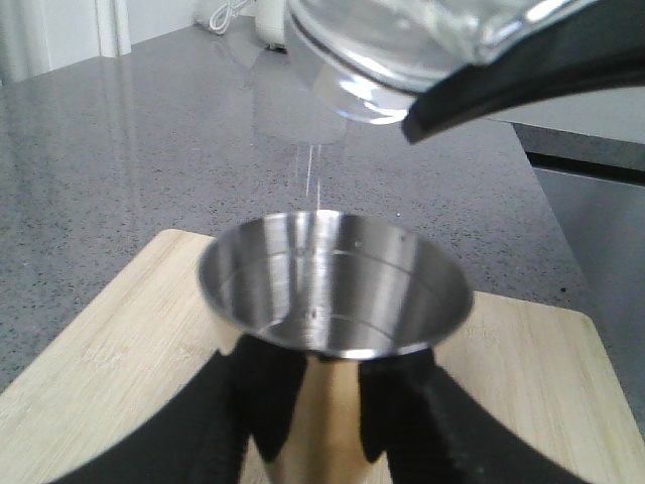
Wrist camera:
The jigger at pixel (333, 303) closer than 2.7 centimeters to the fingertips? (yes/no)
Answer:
yes
